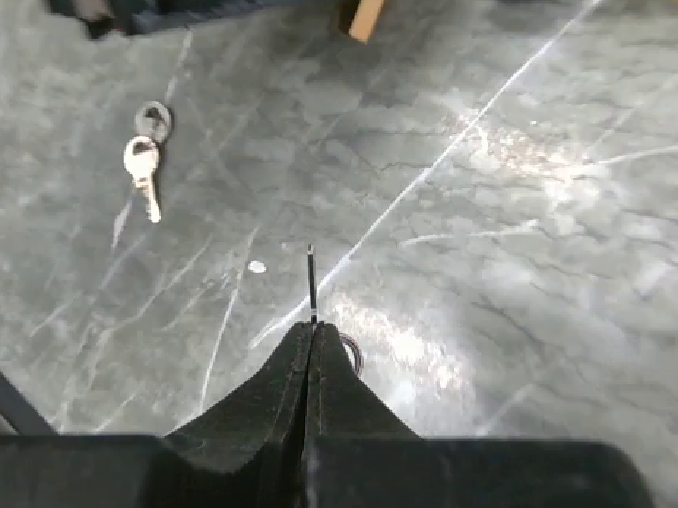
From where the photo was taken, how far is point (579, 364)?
170 mm

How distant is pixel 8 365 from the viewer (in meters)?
0.32

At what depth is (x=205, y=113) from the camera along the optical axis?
0.25m

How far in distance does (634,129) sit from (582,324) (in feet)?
0.19

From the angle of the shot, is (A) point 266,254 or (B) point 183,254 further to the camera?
(B) point 183,254

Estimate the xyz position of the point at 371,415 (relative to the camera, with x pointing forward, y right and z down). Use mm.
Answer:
(86, 5, 24)

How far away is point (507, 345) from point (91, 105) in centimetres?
23.8

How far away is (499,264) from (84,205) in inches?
8.42

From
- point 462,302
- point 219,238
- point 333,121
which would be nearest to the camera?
point 462,302

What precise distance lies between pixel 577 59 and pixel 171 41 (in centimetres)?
18.1

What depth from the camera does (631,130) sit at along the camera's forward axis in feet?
0.55

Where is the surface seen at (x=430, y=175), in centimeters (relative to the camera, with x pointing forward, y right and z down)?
(19.8, 3.1, -2.7)

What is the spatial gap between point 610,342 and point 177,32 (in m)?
0.22

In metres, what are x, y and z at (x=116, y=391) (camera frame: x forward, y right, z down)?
(0.272, -0.107, 0.066)

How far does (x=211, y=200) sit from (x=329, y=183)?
6.0 centimetres

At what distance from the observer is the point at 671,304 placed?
0.522ft

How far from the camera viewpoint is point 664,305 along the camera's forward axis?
0.16 m

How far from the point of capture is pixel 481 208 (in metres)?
0.19

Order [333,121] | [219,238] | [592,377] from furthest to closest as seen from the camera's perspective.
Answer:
1. [219,238]
2. [333,121]
3. [592,377]

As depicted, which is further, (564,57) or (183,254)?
(183,254)

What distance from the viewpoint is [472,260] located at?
0.19m

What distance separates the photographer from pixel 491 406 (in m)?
0.18

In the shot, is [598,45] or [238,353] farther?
[238,353]
